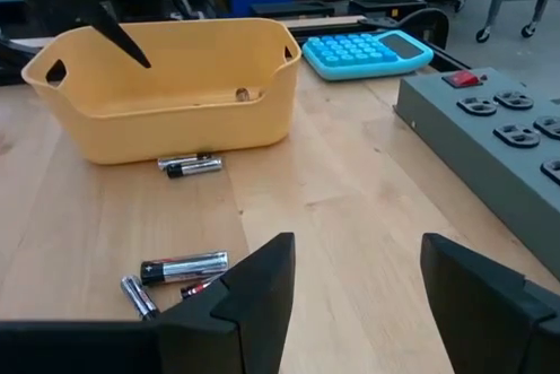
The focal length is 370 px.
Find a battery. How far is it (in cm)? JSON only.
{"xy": [194, 267], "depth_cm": 21.4}
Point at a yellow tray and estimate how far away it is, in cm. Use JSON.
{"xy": [137, 113], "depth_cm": 26.8}
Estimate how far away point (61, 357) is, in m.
0.035
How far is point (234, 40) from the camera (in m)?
0.378
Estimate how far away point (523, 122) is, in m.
0.293
